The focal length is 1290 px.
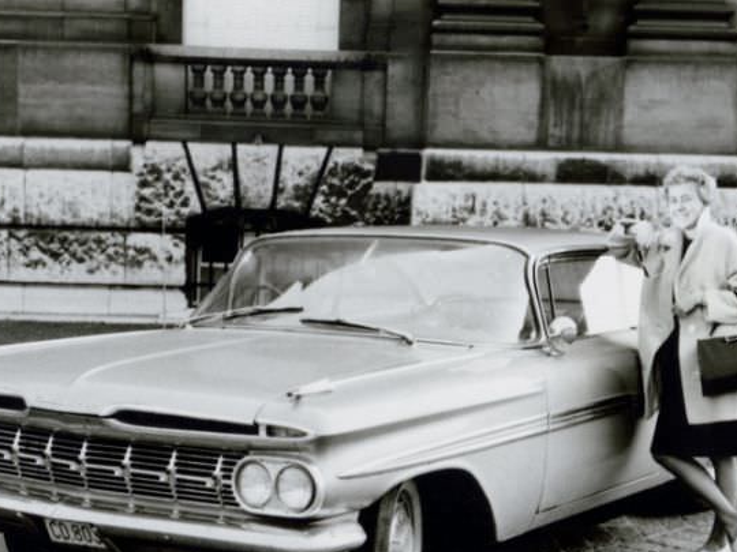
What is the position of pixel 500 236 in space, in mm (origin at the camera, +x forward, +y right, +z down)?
(5717, 583, -175)

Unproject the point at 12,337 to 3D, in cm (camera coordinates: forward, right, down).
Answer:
(1084, -300, 52)

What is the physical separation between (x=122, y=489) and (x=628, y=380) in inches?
95.4

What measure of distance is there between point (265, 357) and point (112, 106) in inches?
350

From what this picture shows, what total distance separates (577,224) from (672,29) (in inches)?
84.8

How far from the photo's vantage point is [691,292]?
5.44 meters

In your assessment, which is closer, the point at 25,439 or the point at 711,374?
the point at 25,439

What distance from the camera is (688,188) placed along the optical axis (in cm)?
555

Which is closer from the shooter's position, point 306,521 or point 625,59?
point 306,521

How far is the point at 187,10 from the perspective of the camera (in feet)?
44.2

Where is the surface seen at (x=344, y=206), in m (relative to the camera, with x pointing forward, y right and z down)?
(13.30, -0.25, -0.72)

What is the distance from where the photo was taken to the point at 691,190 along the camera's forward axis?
5.55 m

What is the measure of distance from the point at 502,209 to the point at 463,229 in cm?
686

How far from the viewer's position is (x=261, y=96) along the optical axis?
13267 millimetres

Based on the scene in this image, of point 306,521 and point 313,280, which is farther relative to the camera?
point 313,280

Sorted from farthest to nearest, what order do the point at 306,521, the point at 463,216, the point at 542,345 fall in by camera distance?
1. the point at 463,216
2. the point at 542,345
3. the point at 306,521

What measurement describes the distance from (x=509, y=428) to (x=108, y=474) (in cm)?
150

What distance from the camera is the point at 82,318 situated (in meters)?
12.7

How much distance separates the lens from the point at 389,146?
43.6 ft

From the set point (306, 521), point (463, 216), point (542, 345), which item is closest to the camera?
point (306, 521)

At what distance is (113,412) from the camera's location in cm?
421

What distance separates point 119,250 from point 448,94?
11.9 feet

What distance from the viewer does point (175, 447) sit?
13.7 ft
